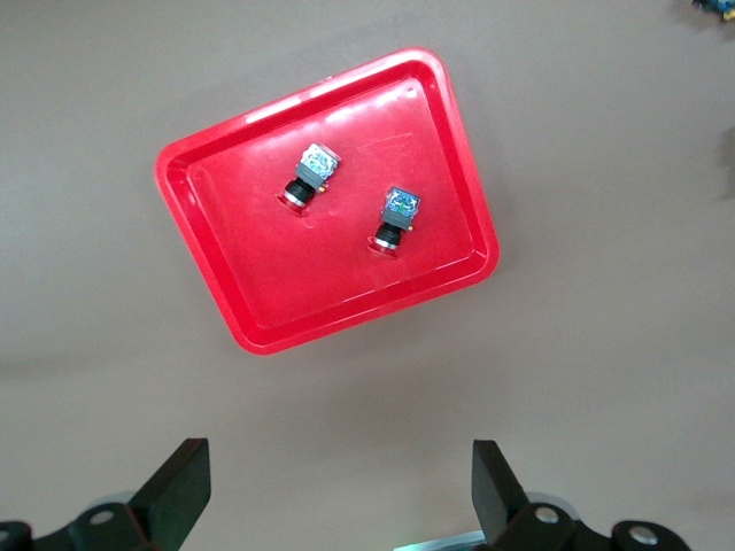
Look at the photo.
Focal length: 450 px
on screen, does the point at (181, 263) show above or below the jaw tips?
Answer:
above
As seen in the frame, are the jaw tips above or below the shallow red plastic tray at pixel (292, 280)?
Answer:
below
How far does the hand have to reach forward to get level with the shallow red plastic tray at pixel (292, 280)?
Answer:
~38.4 cm
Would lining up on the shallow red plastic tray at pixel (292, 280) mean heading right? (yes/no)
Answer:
no
